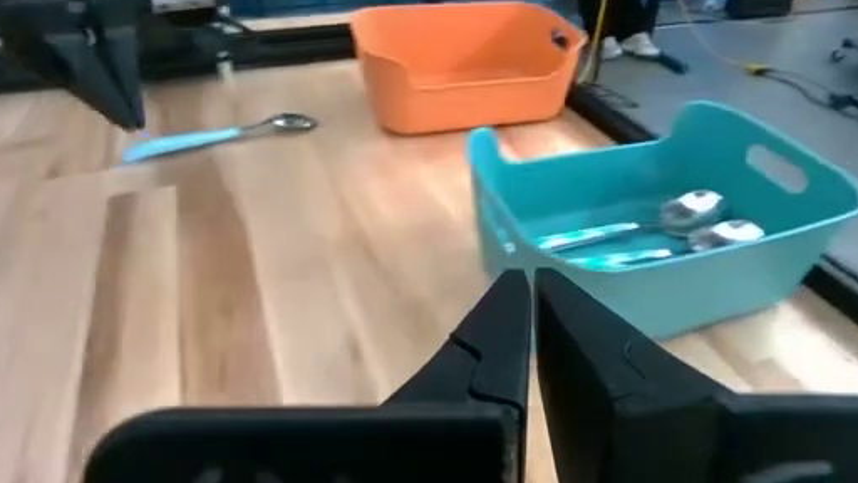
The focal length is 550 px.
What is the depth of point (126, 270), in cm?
32.8
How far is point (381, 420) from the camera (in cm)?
3.5
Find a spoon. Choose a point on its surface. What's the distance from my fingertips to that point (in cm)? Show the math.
Where the fingertips would meet: at (533, 292), depth: about 10.9 cm
Spoon: at (692, 212), depth: about 37.5 cm
Ahead = object depth - fingertip depth = 37.5 - 10.9 = 26.6 cm
Right of the fingertips: about 13.6 cm
Down from the fingertips: about -1.0 cm
Distance = sqrt(ahead^2 + right^2 + down^2) = sqrt(26.6^2 + 13.6^2 + (-1.0)^2) = 29.9 cm
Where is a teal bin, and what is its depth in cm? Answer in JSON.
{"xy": [558, 195], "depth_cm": 38.4}
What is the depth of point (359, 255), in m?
0.353
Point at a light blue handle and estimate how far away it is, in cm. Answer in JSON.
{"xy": [181, 141], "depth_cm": 44.5}
